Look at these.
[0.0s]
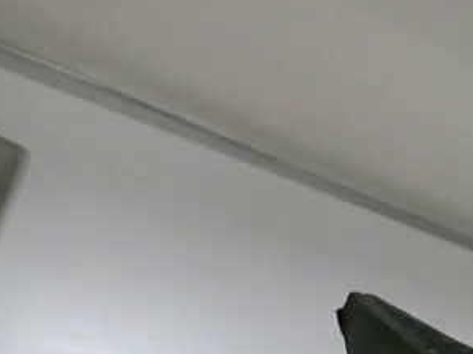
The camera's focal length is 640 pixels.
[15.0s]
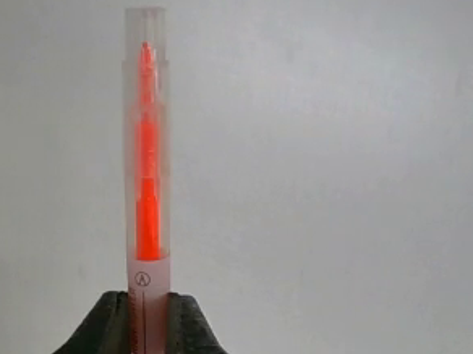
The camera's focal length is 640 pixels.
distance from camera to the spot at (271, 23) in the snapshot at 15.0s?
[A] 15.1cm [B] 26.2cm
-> [B] 26.2cm
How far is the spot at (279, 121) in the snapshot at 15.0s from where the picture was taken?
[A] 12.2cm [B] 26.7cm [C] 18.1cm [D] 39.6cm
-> [B] 26.7cm
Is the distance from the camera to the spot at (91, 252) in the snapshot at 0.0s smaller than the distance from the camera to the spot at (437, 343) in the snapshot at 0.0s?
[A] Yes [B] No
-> [B] No
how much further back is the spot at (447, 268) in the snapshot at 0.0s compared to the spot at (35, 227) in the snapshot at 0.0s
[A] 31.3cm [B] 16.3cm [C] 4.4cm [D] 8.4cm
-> [A] 31.3cm
